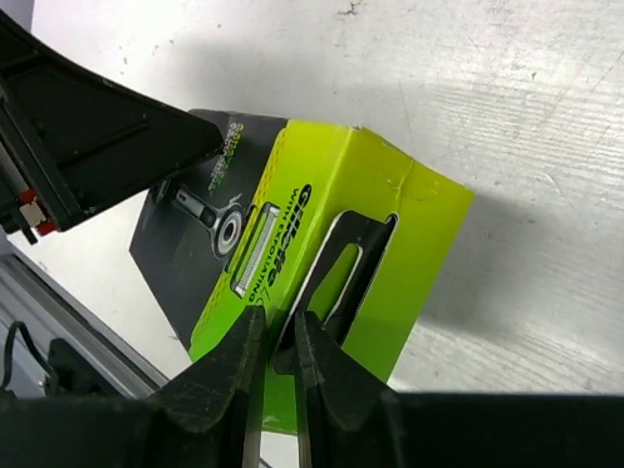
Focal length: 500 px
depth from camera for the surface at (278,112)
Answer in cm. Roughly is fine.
The camera is 31cm from the surface at (278,112).
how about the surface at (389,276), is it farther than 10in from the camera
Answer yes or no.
No
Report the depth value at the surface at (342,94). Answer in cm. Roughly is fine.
Its depth is about 29cm.
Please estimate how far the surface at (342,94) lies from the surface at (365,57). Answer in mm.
Best guess: 24mm.
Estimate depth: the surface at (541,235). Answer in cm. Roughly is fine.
It's 23cm away.
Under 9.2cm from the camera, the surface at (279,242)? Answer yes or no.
No
